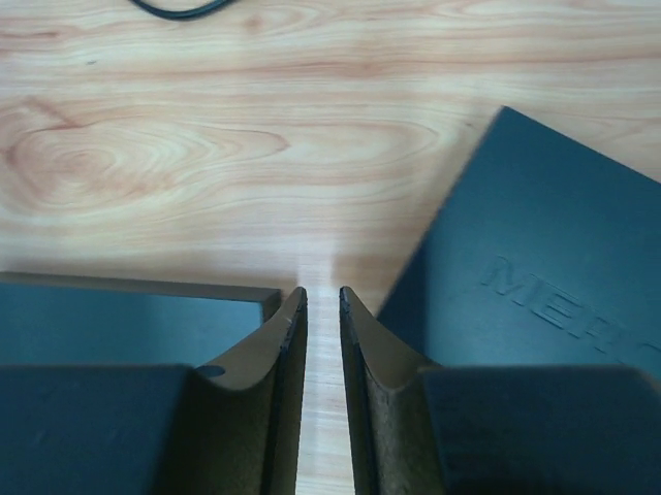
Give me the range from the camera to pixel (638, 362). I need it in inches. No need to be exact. 5
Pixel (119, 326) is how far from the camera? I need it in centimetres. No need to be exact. 17
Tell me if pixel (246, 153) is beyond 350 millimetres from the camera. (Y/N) N
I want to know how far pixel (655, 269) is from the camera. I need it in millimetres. 125
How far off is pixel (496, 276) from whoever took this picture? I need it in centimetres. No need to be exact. 14
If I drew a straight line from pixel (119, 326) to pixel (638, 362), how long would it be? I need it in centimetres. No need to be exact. 19
